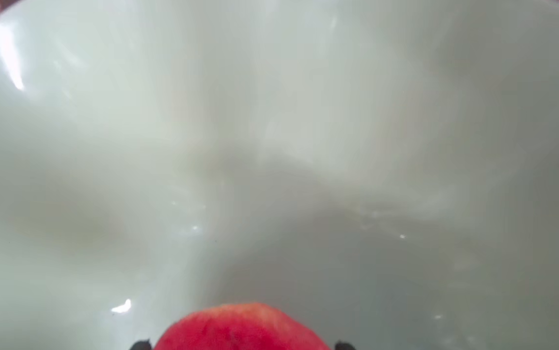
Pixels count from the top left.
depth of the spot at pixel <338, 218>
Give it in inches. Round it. 4 in
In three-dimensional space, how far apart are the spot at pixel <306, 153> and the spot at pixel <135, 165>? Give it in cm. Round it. 5 cm
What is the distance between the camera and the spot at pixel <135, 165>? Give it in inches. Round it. 4 in
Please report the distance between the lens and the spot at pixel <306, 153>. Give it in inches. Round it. 4 in
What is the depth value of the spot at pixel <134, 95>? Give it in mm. 82 mm
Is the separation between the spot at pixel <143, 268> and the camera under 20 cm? yes
